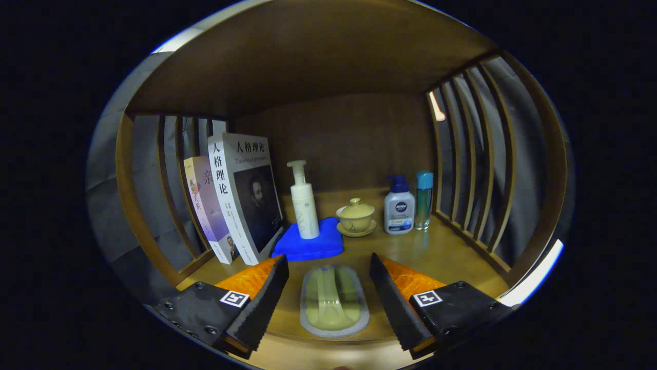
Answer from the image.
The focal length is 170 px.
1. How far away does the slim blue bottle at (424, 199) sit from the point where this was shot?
299 millimetres
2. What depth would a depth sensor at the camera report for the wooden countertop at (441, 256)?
219 millimetres
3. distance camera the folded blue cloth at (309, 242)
295 millimetres
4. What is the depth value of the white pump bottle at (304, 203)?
316 millimetres
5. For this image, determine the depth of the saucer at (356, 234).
327 millimetres
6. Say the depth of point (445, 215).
331 millimetres
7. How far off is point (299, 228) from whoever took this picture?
333 millimetres
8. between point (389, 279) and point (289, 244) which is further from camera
point (289, 244)
